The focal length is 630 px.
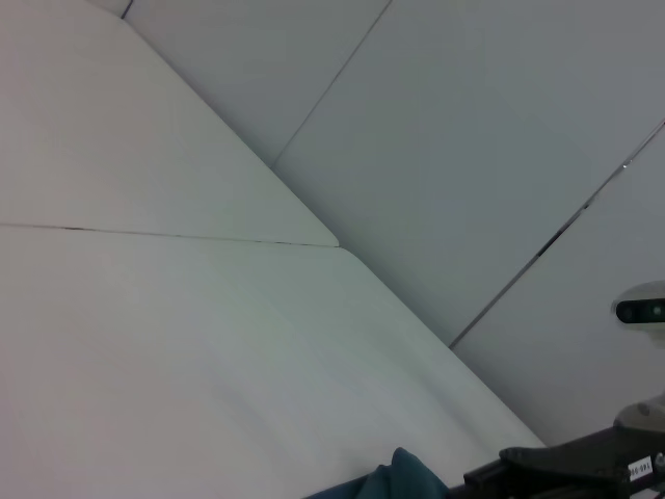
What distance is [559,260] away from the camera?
31.10 inches

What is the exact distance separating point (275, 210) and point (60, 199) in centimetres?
35.3

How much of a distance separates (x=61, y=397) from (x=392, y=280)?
1.982ft

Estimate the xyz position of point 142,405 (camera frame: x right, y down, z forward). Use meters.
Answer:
(-0.106, 0.088, 0.370)

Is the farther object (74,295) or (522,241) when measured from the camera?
(522,241)

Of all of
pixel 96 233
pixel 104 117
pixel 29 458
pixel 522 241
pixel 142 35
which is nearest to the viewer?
pixel 29 458

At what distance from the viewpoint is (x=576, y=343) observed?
782 millimetres

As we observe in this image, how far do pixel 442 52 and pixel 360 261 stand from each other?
0.304 metres

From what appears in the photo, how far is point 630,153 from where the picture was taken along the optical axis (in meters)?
0.752

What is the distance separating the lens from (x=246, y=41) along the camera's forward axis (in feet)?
3.297

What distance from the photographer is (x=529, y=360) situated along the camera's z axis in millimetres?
807

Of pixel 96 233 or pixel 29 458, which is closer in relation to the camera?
pixel 29 458

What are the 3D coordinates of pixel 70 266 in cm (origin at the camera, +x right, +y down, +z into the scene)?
(-17.4, 0.9, 43.4)

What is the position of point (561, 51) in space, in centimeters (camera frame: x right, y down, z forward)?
(29.1, -25.0, 78.8)

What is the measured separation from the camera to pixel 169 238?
22.15 inches

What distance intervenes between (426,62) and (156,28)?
0.484m

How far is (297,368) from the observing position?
523 millimetres

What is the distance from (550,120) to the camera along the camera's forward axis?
2.609 feet

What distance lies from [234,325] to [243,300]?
0.162ft

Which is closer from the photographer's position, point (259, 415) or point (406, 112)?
point (259, 415)

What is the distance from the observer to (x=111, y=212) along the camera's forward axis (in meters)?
0.533

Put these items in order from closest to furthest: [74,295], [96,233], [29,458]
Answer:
[29,458] < [74,295] < [96,233]

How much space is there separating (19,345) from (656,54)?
2.393 feet
